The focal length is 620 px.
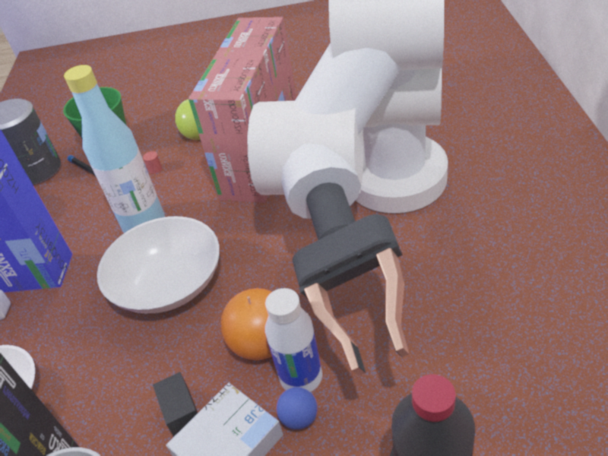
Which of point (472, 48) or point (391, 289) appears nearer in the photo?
point (391, 289)

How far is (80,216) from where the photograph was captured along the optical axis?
0.87 meters

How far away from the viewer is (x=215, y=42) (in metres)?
1.19

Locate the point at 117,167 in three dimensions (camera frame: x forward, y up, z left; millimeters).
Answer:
(747, 72, 223)

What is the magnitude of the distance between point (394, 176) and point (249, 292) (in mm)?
254

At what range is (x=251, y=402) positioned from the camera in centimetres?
59.9

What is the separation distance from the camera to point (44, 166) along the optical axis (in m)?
0.93

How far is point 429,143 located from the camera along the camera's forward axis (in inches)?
32.71

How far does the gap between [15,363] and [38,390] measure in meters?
0.04

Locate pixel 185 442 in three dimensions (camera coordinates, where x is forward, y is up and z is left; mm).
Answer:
(578, -199, 110)

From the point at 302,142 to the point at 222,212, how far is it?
0.24 metres

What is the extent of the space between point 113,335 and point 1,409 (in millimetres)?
223

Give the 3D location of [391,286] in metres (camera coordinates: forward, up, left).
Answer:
(0.544, -0.051, -0.076)

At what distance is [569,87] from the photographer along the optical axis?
0.93m

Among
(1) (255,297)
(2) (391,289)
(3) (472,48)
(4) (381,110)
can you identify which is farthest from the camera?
(3) (472,48)

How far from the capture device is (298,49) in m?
1.12

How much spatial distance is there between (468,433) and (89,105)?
52.3cm

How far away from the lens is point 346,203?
2.020ft

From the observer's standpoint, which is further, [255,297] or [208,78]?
[208,78]

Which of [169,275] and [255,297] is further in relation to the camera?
[169,275]

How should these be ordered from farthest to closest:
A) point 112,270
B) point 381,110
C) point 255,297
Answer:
point 112,270
point 381,110
point 255,297

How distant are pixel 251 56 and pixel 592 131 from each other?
1.559ft

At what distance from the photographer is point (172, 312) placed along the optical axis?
28.68 inches
